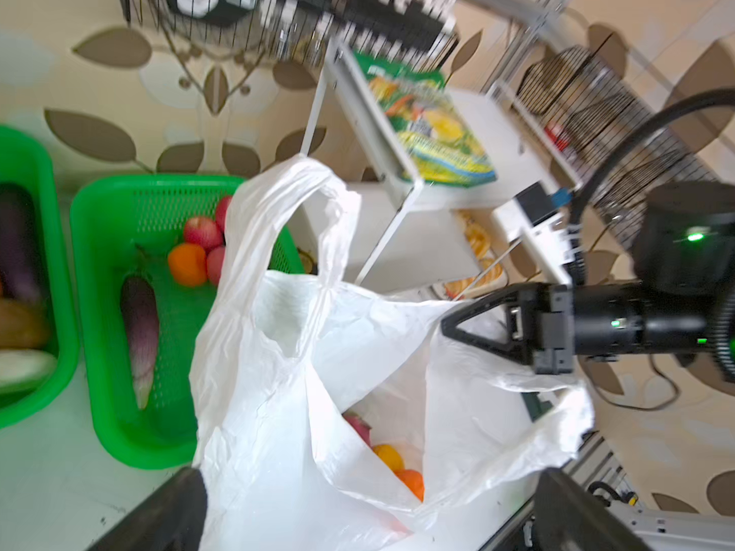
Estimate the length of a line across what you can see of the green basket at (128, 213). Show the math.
Actual size ≈ 35.3 cm
Edges: (111, 453), (160, 175)
Size in pixels = √((160 − 111)² + (453 − 175)²) = 282 px
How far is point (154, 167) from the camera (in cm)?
58.4
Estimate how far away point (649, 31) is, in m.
0.565
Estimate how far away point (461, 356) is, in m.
0.321
